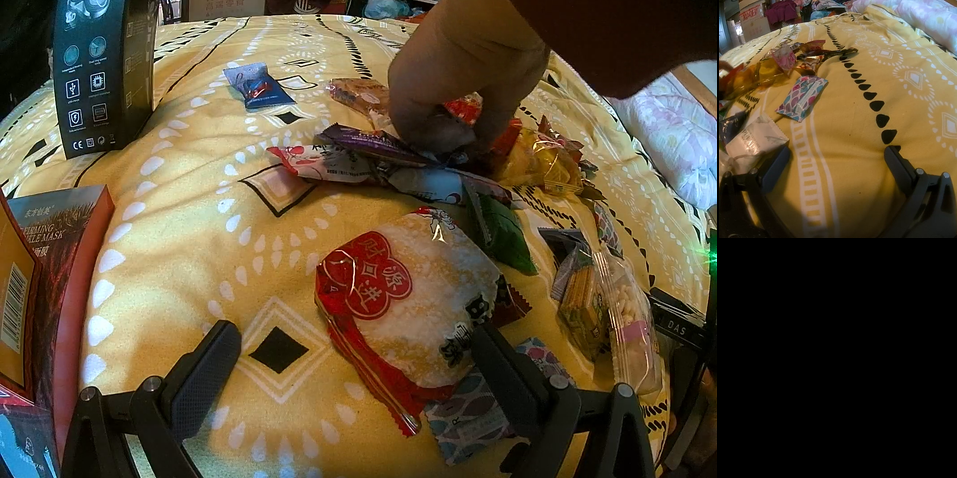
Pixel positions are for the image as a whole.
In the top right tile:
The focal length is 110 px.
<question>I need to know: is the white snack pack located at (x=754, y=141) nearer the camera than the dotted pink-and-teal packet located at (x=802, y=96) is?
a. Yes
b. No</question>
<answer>a.</answer>
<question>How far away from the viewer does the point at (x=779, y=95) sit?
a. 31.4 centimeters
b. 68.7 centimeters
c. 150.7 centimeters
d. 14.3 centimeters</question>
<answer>d.</answer>
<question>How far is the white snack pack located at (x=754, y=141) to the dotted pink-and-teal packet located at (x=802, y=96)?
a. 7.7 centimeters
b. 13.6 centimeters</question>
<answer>a.</answer>
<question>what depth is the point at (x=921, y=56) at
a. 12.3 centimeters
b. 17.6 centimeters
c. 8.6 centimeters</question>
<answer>b.</answer>
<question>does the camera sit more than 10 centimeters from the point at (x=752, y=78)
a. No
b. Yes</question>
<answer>b.</answer>
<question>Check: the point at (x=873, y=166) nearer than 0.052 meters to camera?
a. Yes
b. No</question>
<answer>b.</answer>
